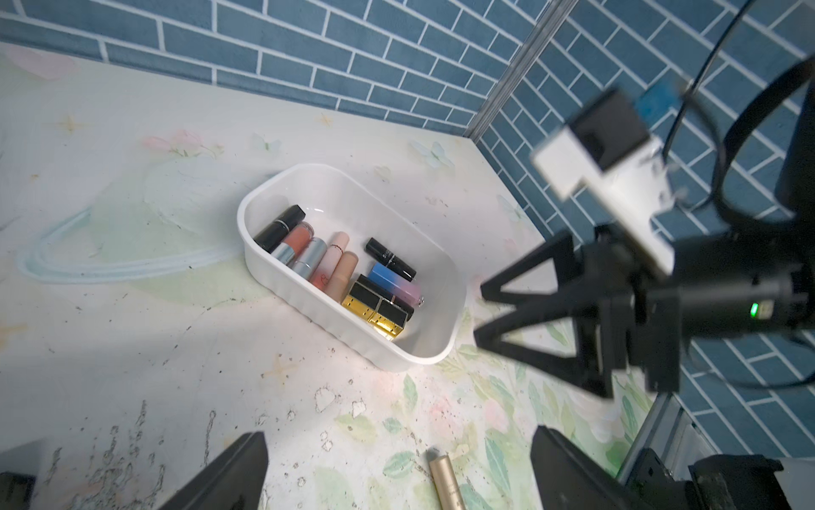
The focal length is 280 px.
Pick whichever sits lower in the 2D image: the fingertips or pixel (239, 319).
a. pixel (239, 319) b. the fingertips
b

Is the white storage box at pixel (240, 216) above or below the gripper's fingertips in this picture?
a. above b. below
a

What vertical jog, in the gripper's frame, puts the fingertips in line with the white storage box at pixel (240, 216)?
up by 15 millimetres

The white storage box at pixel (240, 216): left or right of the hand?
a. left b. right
a

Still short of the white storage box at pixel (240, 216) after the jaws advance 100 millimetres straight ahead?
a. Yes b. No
a

